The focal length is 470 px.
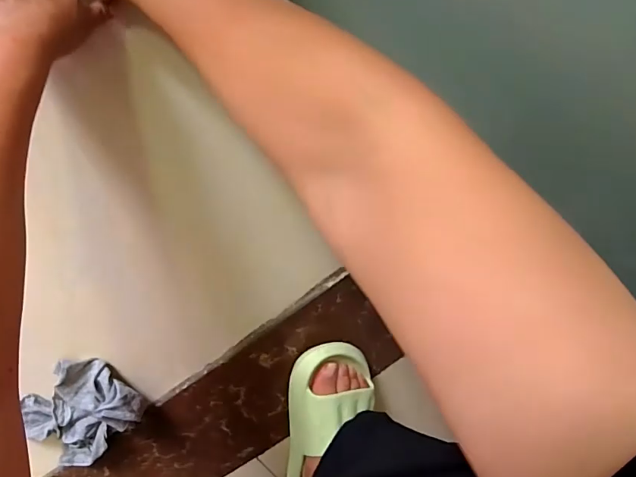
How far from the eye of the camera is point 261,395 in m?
0.544

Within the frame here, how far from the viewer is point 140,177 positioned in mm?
417

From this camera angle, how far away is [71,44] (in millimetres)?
281

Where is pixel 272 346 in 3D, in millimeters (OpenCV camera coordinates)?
(-52, 125, 529)

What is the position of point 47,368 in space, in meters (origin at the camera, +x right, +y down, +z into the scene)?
(-0.295, 0.138, 0.436)

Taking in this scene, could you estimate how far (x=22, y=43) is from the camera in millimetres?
221

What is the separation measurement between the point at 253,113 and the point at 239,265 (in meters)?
0.276

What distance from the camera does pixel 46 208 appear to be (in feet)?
1.291

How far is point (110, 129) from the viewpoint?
1.281 feet

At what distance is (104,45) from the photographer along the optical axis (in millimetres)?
370

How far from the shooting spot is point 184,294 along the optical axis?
0.472m

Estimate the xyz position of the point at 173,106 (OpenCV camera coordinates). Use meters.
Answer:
(-0.129, -0.126, 0.406)

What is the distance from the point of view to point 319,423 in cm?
52.1
